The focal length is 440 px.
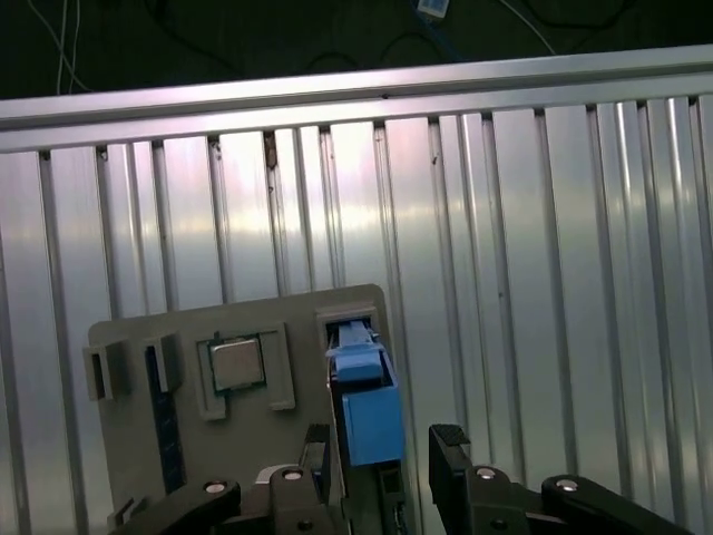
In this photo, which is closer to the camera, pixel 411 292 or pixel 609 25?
pixel 411 292

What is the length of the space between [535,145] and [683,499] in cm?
29.0

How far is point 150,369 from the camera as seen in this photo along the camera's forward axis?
0.284 m

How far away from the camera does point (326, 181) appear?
1.056 ft

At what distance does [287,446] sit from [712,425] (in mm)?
319

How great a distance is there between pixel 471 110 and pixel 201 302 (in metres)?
0.241

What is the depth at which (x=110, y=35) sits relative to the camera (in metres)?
1.130

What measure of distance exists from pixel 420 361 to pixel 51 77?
1.292 m

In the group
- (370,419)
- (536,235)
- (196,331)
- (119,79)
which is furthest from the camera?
(119,79)

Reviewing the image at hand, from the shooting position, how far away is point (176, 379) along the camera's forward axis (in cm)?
29.9

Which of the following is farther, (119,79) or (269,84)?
(119,79)

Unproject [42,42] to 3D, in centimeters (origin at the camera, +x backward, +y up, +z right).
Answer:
(-113.1, 59.4, -80.4)

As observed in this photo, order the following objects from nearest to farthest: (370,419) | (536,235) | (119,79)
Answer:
(370,419)
(536,235)
(119,79)

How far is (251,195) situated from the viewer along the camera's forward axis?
0.318m

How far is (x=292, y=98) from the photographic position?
1.045 ft

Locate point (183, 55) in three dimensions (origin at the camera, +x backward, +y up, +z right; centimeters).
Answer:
(-113.4, 56.2, -44.2)

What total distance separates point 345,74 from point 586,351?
0.271m

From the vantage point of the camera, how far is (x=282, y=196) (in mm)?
319

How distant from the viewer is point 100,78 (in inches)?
44.57

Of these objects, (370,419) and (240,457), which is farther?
(240,457)

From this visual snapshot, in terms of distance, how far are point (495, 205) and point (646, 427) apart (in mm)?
203

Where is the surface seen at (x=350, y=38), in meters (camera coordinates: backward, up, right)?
(-1.147, 0.611, -0.009)

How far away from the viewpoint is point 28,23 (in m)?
1.130
